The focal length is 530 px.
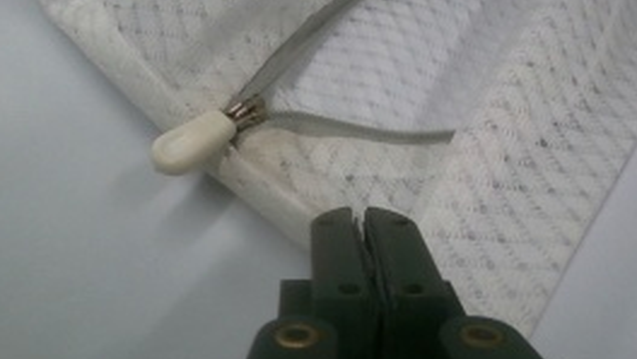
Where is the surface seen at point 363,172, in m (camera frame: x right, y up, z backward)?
(0.011, 0.002, -0.129)

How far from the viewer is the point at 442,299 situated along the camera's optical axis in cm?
7.5

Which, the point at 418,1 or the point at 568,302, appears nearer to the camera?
the point at 568,302

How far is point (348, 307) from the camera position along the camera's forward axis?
0.249 feet

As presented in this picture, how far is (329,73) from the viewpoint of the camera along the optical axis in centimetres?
15.1

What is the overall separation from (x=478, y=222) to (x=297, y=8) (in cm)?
8.2

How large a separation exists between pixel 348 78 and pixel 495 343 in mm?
98

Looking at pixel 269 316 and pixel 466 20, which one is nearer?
pixel 269 316

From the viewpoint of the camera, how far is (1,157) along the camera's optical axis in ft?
0.43

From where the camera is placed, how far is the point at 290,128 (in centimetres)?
13.5

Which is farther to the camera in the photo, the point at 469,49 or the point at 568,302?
the point at 469,49

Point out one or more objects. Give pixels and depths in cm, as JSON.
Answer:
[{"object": "cream-tipped drawstring toggle", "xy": [189, 145], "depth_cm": 10.3}]

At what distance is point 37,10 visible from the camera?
15.3 centimetres

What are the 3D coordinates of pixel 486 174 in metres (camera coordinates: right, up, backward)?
(0.039, 0.001, -0.124)

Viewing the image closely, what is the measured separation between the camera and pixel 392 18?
0.549 feet

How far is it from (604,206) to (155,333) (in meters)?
0.11

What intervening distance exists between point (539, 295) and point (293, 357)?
0.06 m

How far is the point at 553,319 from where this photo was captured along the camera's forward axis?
0.11 m
